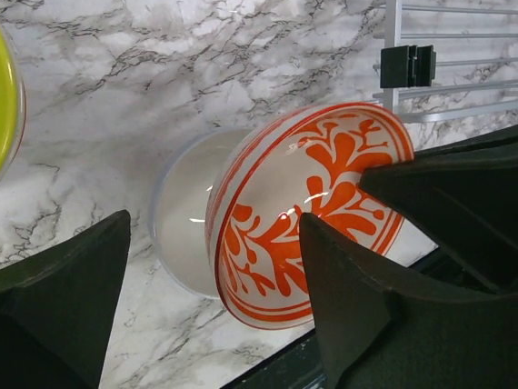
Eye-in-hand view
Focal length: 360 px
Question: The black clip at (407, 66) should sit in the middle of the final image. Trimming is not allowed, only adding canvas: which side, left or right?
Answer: Right

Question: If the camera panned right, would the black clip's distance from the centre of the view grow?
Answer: No

